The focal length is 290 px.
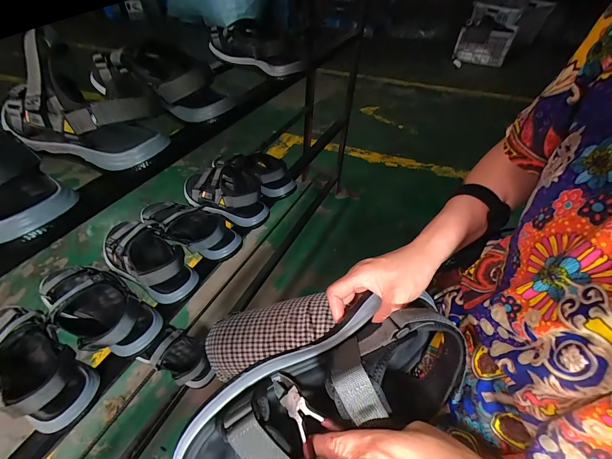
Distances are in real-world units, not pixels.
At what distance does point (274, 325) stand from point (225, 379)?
0.134 metres

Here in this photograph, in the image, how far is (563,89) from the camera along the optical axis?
239 millimetres

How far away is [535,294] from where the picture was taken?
217mm

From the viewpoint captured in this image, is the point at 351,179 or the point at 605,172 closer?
the point at 605,172

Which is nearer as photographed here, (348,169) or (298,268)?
(298,268)

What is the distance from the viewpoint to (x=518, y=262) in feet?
0.806

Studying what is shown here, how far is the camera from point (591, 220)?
7.41 inches

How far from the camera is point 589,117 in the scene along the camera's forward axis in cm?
20.6

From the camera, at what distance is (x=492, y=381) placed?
25.4cm

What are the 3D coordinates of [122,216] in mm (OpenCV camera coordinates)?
(-851, -60, 1323)

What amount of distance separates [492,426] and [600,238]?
0.175m

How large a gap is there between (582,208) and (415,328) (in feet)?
0.478

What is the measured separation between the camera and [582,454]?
0.595ft

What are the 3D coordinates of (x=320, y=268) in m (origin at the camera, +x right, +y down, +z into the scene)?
(0.058, 0.157, 1.159)

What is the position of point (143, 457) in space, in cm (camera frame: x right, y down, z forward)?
(-40.5, 57.0, 71.4)

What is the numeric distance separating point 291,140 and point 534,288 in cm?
187.6

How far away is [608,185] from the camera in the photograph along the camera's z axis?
18.3 centimetres

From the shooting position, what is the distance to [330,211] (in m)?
1.432

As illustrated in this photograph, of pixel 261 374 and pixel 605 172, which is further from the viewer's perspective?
pixel 261 374

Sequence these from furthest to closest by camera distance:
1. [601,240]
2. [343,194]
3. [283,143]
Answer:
1. [283,143]
2. [343,194]
3. [601,240]

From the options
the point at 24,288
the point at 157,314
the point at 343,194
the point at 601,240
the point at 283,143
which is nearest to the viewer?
the point at 601,240

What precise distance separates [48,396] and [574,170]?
25.80 inches

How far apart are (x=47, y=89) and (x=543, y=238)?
1.798 feet
